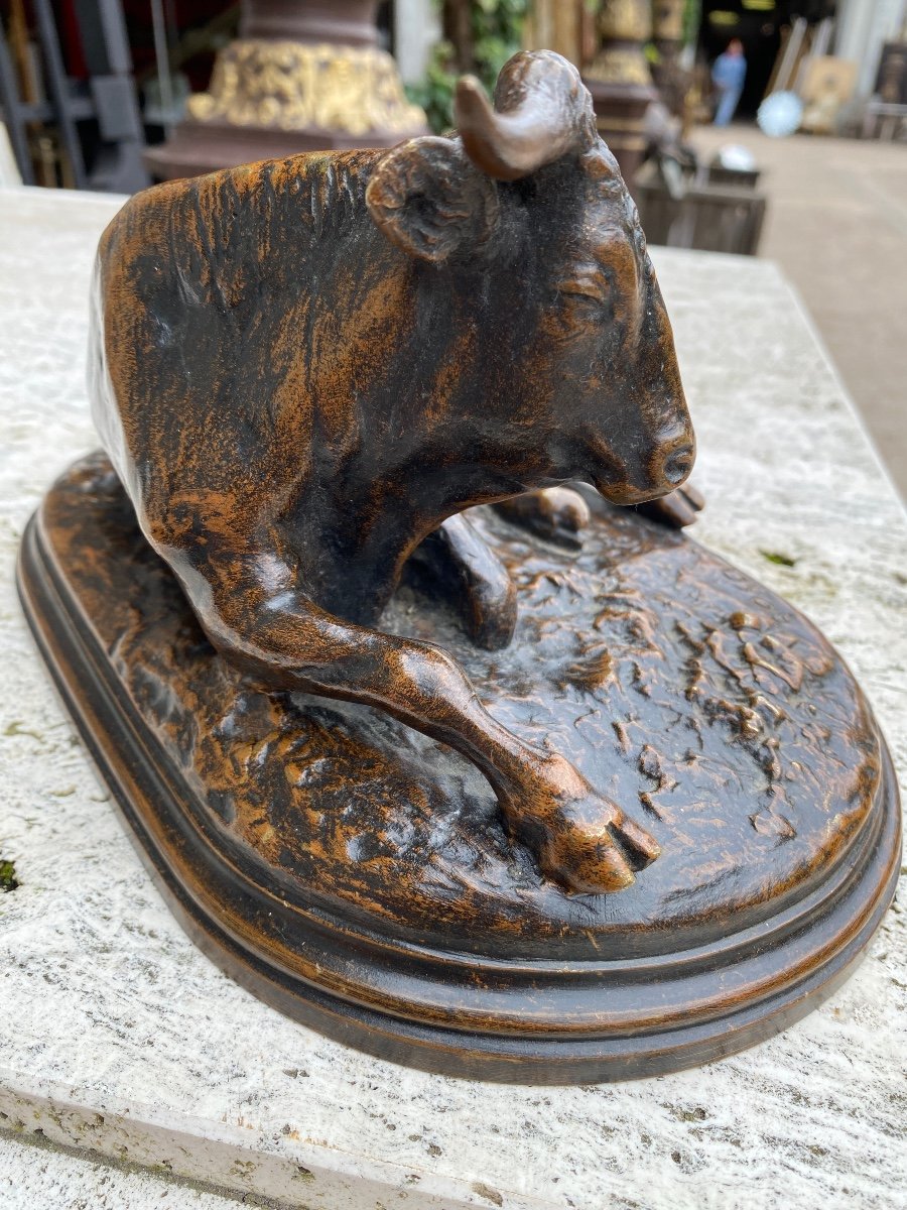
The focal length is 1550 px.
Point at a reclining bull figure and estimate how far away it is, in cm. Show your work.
Pixel: (392, 403)
Endpoints: (374, 155), (549, 875)
Size in the image = sqrt((549 - 374)^2 + (875 - 155)^2) = 741 px
Real size: about 15.0 cm
Depth = focal length * real size / size in the image = 1550 * 15.0 / 741 = 31.4 cm
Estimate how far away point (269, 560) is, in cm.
33.2
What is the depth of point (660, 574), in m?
0.42
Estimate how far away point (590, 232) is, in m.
0.28
